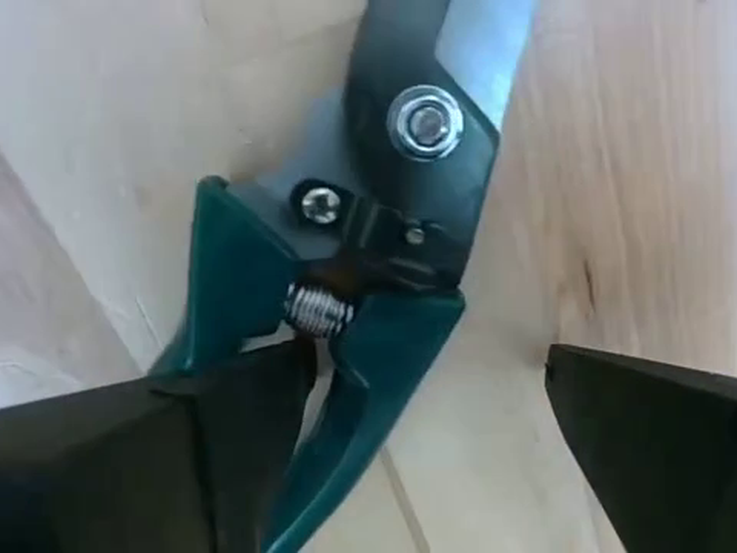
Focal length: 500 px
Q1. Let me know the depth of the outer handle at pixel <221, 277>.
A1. 8.1cm

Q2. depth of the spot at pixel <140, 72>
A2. 7.7cm

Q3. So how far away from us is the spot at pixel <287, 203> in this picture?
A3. 8.1cm

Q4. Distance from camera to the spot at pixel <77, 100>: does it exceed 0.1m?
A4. nope

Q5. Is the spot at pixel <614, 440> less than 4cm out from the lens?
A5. nope

